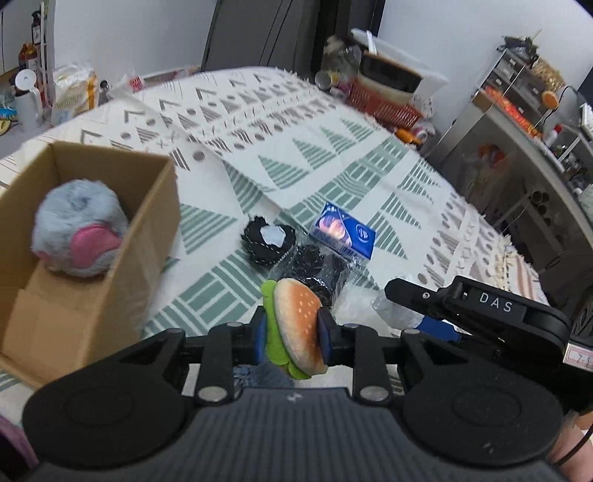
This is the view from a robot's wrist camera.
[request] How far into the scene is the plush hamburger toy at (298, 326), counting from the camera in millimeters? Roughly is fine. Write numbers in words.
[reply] One hundred twenty-eight millimetres
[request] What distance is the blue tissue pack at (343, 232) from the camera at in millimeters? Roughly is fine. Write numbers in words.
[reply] Two hundred ninety-two millimetres
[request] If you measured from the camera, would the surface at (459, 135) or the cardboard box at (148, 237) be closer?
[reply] The cardboard box at (148, 237)
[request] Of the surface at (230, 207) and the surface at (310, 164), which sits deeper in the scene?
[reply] The surface at (310, 164)
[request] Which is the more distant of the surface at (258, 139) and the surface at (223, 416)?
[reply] The surface at (258, 139)
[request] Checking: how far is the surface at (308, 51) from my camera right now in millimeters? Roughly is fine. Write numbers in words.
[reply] Six hundred fifty-four millimetres
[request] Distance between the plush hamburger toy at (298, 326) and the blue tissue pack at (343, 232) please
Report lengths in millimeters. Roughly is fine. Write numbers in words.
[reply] One hundred eighty millimetres
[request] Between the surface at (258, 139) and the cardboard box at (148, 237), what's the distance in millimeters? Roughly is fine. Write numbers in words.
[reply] Two hundred eighty-seven millimetres
